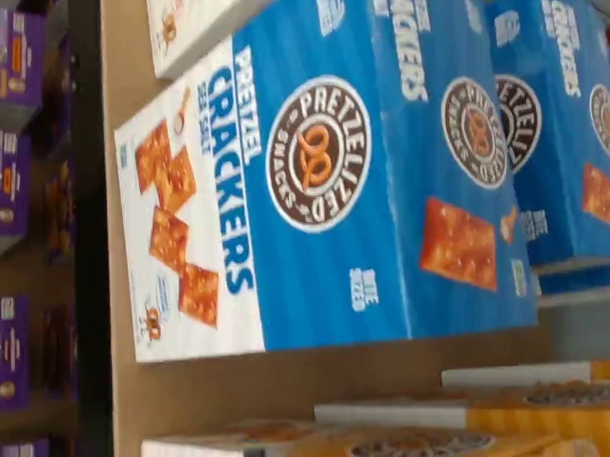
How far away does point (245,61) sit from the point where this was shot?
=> 24.9 centimetres
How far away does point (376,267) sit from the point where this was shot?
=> 18.8 centimetres
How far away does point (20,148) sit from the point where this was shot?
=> 75.8 centimetres
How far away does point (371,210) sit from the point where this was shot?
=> 19.0 centimetres
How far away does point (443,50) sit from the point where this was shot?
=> 20.7 centimetres
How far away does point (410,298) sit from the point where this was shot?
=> 17.8 centimetres
